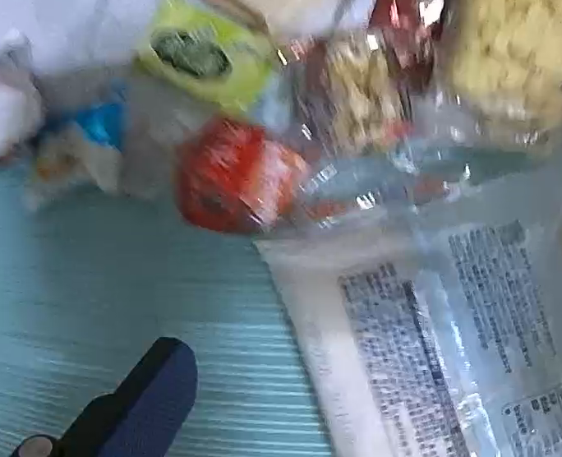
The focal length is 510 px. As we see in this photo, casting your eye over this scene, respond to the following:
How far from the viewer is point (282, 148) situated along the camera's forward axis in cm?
19.5

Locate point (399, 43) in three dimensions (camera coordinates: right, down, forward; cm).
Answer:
(4.7, -7.6, 19.5)

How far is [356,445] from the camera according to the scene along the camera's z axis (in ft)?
0.61

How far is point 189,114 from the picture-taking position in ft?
0.69

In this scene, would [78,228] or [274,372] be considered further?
[78,228]

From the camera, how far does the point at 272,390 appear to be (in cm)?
19.6

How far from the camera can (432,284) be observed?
0.19 m

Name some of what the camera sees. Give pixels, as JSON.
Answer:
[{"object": "clear printed bag", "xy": [455, 351]}]

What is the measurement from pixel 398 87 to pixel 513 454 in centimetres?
15.6

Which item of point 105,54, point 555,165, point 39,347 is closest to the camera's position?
point 555,165

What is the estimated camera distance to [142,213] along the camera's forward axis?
0.22 m

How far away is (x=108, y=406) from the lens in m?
0.09

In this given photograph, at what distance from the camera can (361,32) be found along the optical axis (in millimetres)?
199

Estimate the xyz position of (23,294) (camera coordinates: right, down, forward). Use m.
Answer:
(-0.127, 0.032, 0.222)

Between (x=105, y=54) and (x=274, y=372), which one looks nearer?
(x=274, y=372)

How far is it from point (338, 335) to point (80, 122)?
0.503 ft

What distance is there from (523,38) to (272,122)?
109 millimetres

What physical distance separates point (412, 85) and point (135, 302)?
14.7cm
